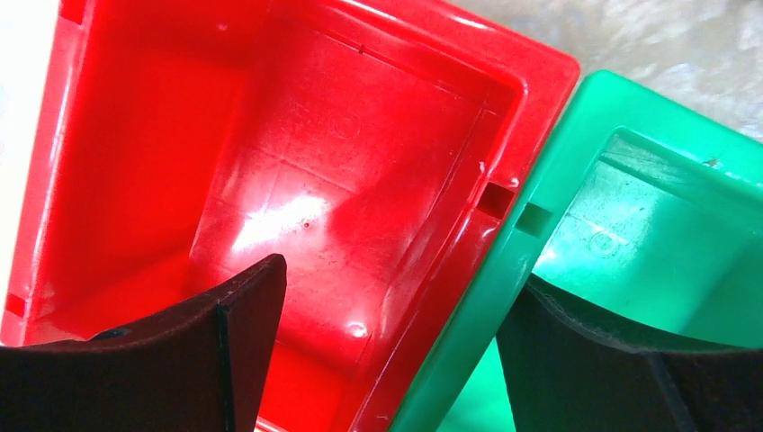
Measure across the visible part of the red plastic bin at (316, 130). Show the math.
Actual size ≈ 13.4 cm
Edge pixels: (43, 112), (482, 259)
Size in pixels = √((482 − 43)² + (259 − 112)²) = 463 px
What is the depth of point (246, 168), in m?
0.179
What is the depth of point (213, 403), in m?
0.089
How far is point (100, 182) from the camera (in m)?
0.133
